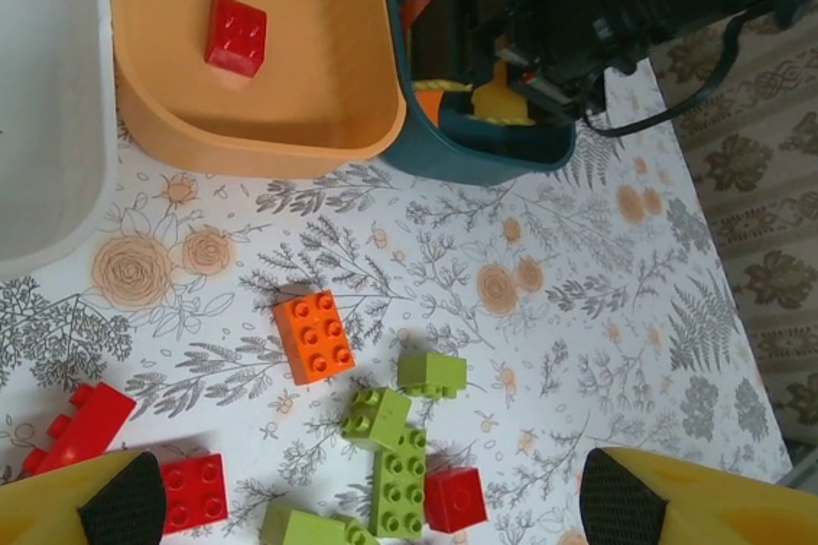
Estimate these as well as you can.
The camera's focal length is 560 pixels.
How big is the gap between the gripper tips and the red brick at <237, 35>?
A. 31.3 cm B. 19.6 cm C. 12.3 cm
Answer: A
How far is the orange brick at <314, 336> laterally from where the fingertips are?
A. left 2.9 cm B. right 2.9 cm
Answer: A
How much further along its pointing direction must the tool tip go to reach the level of the orange brick at <314, 336>?
A. 20.0 cm B. 13.5 cm
Answer: A
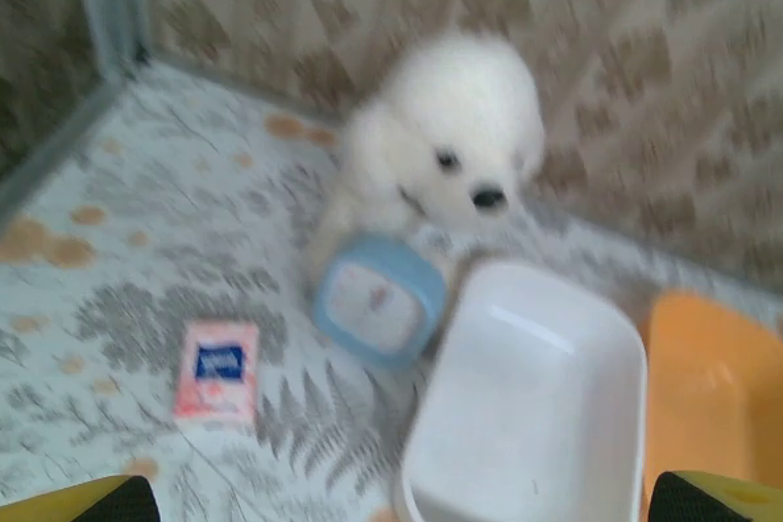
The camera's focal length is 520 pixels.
How big is the gap between the gripper tips and the small pink card at <219, 372>?
A. 40.6 cm B. 28.7 cm
Answer: B
How far is the small blue clock at <378, 299> laterally from where the fingertips are?
Answer: left 1.4 cm
How much further along its pointing direction must the tool tip go to reach the level of the white dish at <533, 429>?
A. 15.1 cm B. 8.5 cm C. 27.1 cm
Answer: C
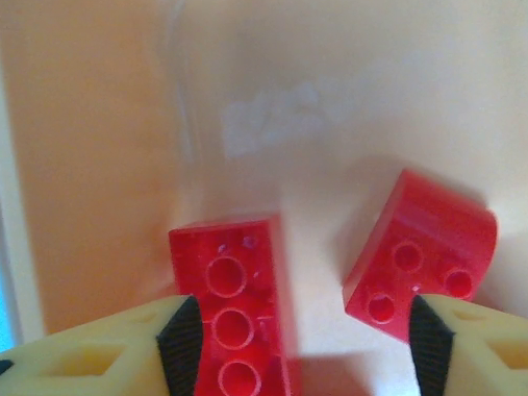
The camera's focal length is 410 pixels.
How big is the gap between the gripper tips and the long red lego at <233, 316>?
A. 14.1 cm B. 28.4 cm C. 3.4 cm D. 7.0 cm
Answer: C
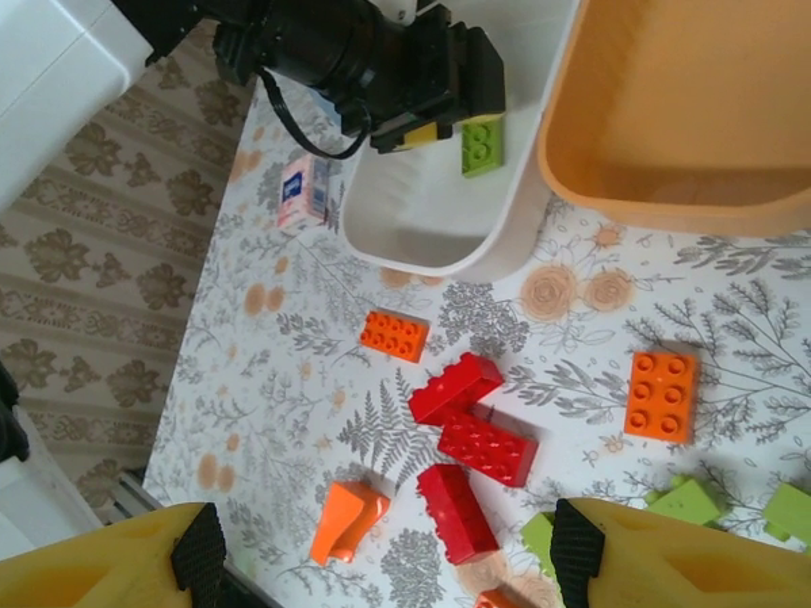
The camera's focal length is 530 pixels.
How big is the gap between the gripper tips and the white dish at <425, 224>?
A. 54.6 cm B. 38.7 cm C. 77.2 cm
Answer: B
